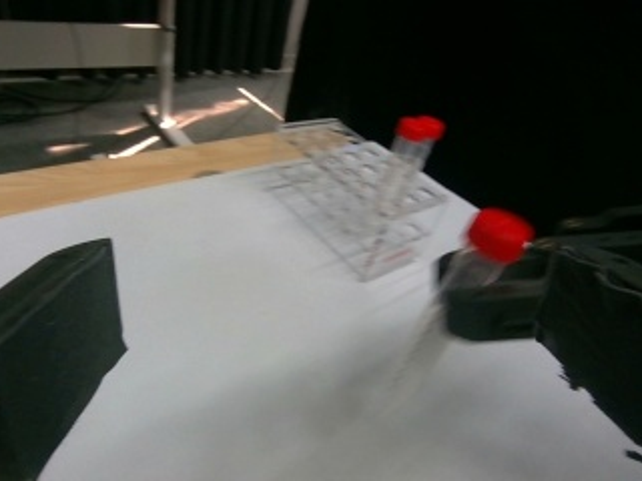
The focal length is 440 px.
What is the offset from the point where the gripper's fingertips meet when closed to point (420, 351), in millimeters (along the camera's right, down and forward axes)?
(43, 42, 83)

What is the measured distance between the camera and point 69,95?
1796 mm

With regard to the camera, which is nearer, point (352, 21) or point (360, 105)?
point (352, 21)

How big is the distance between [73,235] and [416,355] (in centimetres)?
28.4

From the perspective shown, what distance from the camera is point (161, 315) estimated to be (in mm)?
299

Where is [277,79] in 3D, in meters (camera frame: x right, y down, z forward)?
(-0.257, -0.949, 2.551)

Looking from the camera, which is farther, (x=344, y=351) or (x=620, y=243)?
(x=344, y=351)

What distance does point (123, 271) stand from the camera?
321mm

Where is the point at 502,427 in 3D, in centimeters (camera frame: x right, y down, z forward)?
(12.2, 12.7, 30.3)

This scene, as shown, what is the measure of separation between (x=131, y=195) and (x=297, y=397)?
0.808ft

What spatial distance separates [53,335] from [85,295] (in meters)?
0.010

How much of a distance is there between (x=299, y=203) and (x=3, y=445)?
1.308 ft

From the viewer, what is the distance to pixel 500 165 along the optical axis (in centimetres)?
109.2

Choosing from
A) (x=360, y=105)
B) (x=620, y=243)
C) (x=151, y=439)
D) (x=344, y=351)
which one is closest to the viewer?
(x=620, y=243)

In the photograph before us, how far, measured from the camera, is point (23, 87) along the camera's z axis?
175.4 cm

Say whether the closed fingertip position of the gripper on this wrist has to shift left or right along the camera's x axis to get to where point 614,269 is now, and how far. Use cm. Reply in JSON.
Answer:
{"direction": "right", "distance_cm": 4.9}

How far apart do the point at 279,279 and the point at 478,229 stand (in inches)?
8.54

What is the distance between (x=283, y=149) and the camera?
42.5 cm

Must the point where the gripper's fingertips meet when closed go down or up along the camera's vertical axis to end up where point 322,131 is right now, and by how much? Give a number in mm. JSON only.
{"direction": "up", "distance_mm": 118}

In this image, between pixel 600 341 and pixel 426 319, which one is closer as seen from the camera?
pixel 600 341

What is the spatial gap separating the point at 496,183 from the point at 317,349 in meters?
0.932

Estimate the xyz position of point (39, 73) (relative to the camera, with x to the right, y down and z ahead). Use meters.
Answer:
(-1.236, -0.736, 1.811)

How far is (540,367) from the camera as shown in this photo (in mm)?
357

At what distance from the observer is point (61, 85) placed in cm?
185.0

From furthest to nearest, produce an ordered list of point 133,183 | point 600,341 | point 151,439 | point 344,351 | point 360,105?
point 360,105, point 133,183, point 344,351, point 151,439, point 600,341

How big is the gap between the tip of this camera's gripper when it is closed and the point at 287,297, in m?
0.236

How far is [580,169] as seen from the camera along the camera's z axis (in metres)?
0.937
